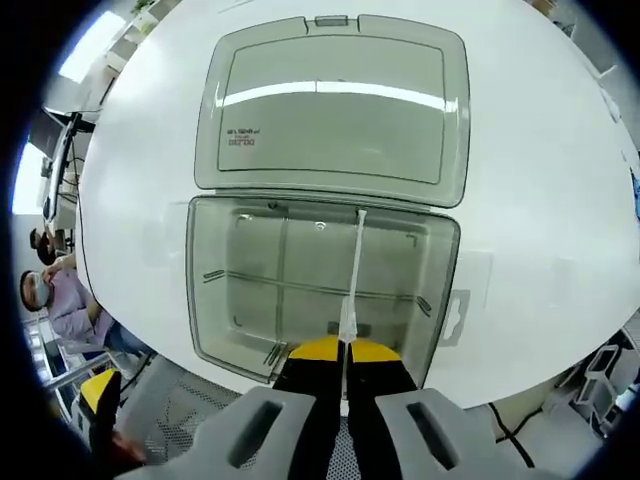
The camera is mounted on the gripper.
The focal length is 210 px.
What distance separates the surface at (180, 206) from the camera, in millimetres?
around 162mm
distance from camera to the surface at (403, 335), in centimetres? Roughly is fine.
around 15cm
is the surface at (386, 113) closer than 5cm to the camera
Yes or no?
no
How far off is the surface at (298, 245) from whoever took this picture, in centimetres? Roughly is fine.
around 15cm
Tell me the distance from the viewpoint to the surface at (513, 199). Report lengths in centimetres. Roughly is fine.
around 14cm
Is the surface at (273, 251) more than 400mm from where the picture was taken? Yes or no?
no
